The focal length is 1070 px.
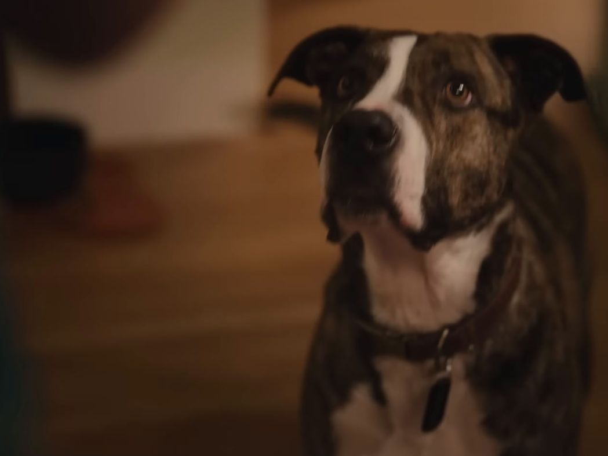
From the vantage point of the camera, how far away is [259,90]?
344 cm

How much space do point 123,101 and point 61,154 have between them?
46cm

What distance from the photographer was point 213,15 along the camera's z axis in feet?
10.9

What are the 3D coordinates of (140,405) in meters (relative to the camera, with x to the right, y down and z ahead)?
(-0.33, 0.36, 2.16)

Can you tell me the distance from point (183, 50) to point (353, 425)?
2.02 m

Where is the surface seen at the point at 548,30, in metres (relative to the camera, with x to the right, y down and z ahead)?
(0.76, -0.62, 3.30)

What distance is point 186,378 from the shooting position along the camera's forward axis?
7.38 ft

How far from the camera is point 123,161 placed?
10.6 ft

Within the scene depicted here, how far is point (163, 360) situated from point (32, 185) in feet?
2.91

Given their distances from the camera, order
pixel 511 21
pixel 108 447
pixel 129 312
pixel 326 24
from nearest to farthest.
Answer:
pixel 108 447, pixel 129 312, pixel 511 21, pixel 326 24

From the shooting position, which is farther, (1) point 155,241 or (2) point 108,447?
(1) point 155,241

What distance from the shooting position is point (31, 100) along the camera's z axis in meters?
3.25

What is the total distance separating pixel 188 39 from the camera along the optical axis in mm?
3316

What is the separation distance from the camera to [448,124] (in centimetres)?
134

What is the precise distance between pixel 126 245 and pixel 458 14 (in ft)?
4.30

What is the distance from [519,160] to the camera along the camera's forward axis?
1818mm

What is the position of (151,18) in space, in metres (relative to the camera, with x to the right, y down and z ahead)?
(-0.47, -0.64, 3.27)

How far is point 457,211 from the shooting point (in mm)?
1356

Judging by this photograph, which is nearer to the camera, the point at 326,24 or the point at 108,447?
the point at 108,447

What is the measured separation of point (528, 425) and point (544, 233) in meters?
0.36

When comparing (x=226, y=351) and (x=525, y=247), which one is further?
(x=226, y=351)

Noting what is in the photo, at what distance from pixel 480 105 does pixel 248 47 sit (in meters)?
2.06

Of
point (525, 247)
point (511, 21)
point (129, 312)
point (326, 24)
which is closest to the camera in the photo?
point (525, 247)
